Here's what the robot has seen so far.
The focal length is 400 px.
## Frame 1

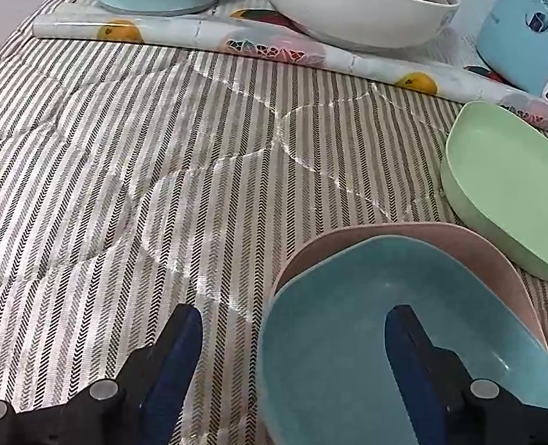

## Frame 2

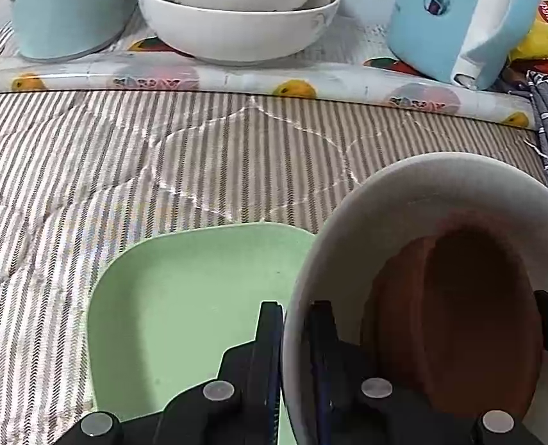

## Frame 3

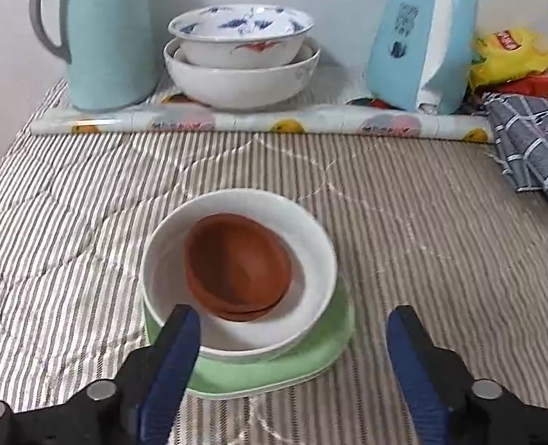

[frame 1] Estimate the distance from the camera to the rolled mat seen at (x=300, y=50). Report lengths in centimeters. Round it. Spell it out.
Twenty-eight centimetres.
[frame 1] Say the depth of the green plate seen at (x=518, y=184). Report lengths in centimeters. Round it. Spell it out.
Twenty-seven centimetres.
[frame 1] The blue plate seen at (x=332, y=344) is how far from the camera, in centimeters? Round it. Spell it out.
Sixteen centimetres.
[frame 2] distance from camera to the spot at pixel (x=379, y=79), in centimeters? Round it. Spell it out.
Thirty-three centimetres.
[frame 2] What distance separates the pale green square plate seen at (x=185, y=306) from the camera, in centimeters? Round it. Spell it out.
Twenty-one centimetres.
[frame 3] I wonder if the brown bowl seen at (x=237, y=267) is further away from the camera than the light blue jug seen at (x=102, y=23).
No.
